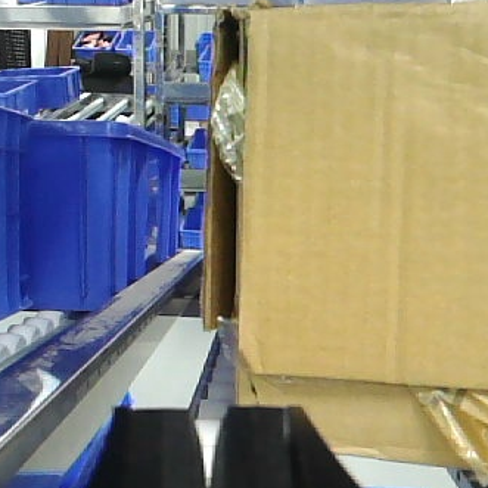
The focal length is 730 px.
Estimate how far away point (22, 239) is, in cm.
62.2
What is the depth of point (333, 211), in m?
0.301
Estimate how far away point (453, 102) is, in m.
0.292
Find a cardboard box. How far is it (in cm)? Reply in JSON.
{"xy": [454, 204], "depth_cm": 29.2}
